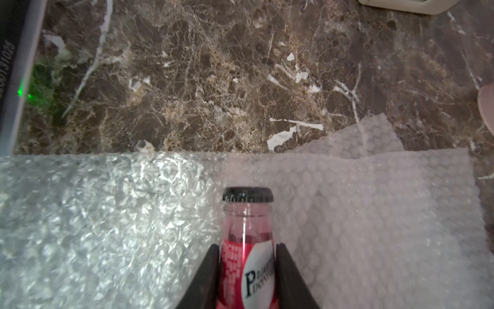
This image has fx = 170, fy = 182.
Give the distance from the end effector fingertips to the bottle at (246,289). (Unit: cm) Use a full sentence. Distance from the claw tips to the bottle at (246,289) is estimated at 2 centimeters.
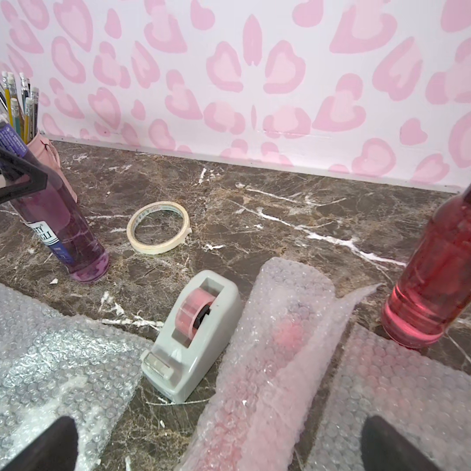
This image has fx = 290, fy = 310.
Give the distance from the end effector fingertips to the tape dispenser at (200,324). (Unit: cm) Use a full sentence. Distance from the claw tips to the tape dispenser at (200,324) is estimated at 19 centimeters.
